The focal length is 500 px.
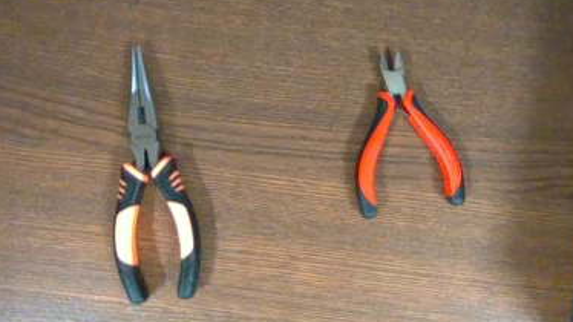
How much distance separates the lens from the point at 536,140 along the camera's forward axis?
33.4 cm

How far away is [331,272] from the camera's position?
1.072 feet

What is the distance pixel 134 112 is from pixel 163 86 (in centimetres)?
2.8

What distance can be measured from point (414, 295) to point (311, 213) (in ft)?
0.28

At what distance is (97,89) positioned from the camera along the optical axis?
0.34 metres

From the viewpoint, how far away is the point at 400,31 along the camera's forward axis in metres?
0.34

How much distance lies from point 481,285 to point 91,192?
268 millimetres

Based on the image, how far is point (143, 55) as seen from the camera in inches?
13.39

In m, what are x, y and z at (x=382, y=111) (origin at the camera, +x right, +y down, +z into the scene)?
(0.062, -0.032, 0.324)

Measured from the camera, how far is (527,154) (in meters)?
0.33

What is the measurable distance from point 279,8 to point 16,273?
0.25 m

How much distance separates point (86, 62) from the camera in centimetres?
34.0

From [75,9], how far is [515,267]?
34.4cm

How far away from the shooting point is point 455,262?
0.33 m

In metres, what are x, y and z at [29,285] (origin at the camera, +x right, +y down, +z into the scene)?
(-0.170, 0.083, 0.327)

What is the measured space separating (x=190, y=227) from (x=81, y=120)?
0.11m

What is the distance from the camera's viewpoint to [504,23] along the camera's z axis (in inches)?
13.41

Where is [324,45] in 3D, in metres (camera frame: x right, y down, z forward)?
(0.025, -0.078, 0.340)
